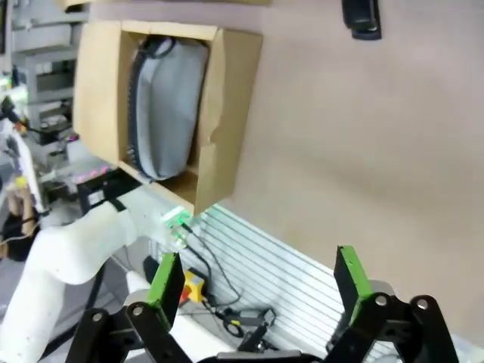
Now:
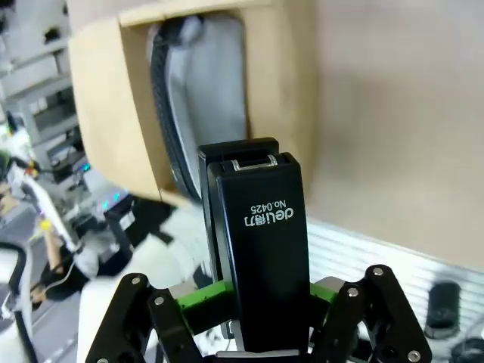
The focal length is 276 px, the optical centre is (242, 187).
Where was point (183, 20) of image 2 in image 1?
[161, 37]
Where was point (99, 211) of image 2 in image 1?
[73, 182]
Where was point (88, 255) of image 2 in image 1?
[53, 220]
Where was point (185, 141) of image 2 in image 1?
[141, 126]
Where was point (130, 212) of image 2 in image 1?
[100, 191]
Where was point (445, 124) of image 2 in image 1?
[342, 153]
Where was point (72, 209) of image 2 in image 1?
[48, 173]
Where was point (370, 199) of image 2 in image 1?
[277, 205]
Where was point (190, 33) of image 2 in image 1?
[163, 48]
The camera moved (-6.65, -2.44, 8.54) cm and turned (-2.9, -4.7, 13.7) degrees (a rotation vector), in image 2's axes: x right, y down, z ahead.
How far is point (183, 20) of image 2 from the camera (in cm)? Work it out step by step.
Same point in image 1: (161, 37)
Lens distortion: too large to triangulate
Depth by eye ≈ 21.3 cm
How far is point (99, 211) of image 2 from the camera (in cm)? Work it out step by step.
Same point in image 1: (73, 182)
Lens distortion: too large to triangulate
Depth by eye ≈ 214.7 cm
